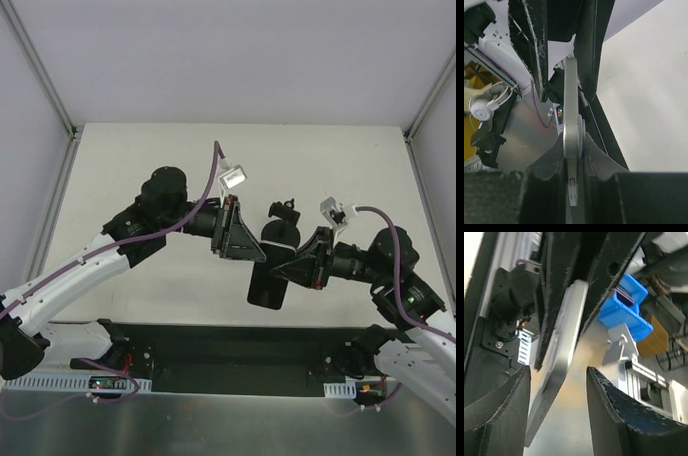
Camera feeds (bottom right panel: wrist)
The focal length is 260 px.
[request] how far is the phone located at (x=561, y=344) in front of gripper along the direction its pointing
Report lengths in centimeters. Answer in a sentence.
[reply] The forward offset of the phone located at (x=561, y=344) from the gripper's fingertips along the tool axis is 0.5 cm.
